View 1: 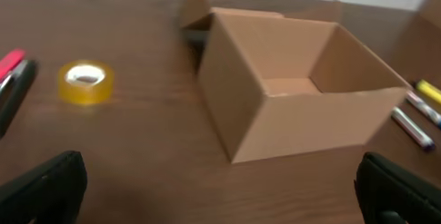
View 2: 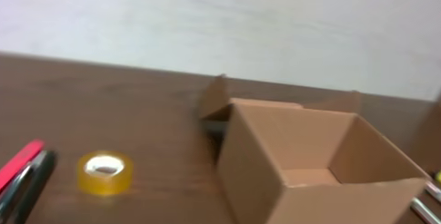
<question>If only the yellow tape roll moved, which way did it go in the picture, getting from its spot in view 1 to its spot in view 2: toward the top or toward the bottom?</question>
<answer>Toward the bottom</answer>
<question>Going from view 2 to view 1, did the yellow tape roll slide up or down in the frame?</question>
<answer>Up</answer>
